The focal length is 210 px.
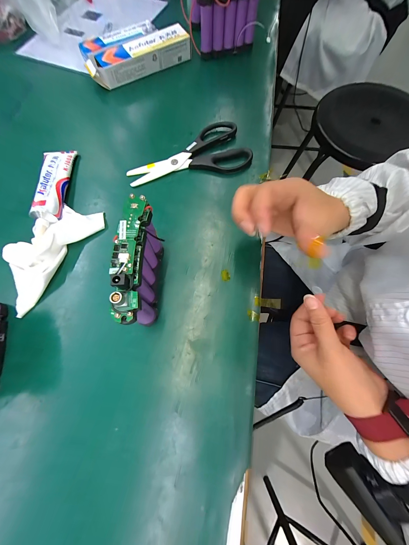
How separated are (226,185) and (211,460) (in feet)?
1.09

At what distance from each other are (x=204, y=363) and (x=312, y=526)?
1169 millimetres

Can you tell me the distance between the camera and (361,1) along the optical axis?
701 millimetres

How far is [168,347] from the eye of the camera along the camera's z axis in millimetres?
244

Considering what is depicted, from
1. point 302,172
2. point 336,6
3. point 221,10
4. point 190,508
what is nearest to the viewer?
point 190,508

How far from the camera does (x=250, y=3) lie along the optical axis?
372mm

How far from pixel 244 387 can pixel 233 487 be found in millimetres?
83

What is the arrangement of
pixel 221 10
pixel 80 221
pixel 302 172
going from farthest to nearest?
pixel 302 172 > pixel 221 10 > pixel 80 221

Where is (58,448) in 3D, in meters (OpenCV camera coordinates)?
(-0.143, 0.172, 0.209)

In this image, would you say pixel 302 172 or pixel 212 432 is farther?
pixel 302 172

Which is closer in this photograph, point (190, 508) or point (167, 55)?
point (190, 508)

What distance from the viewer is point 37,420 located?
0.22 m

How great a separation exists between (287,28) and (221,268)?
3.500 feet

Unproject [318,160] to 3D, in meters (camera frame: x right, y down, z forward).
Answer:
(0.321, -0.315, 0.605)

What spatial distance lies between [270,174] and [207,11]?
103.4cm

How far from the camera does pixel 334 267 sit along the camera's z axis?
0.43m

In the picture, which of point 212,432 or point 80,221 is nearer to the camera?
point 212,432

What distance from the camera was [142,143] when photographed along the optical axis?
0.35 m

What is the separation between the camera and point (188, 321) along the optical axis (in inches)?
9.86

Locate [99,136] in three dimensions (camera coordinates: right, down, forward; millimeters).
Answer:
(-179, -231, 365)

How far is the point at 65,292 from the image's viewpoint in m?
0.27

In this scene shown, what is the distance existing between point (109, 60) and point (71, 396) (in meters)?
0.52

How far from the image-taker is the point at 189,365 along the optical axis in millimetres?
236
